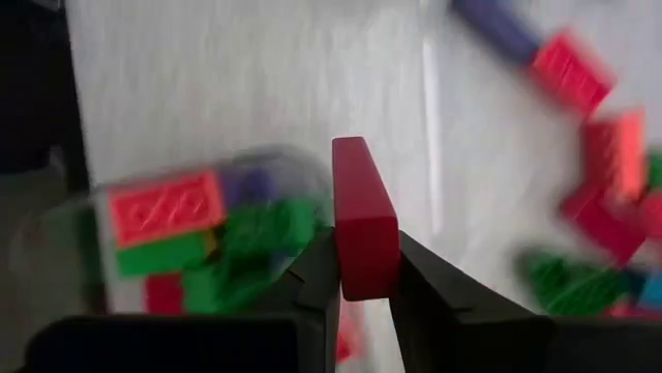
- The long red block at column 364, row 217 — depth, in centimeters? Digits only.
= 8.1
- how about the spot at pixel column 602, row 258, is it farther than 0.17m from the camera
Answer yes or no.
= yes
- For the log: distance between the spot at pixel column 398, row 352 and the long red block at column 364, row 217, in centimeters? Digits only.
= 27.3
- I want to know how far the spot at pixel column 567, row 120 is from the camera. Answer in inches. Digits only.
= 11.2
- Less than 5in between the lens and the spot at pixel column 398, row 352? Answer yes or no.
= no
